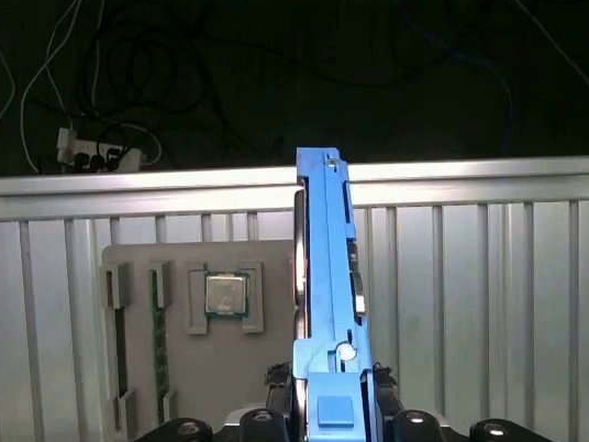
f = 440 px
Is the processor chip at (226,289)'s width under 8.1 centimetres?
yes

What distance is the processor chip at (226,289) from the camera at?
It's 35.8 centimetres away.

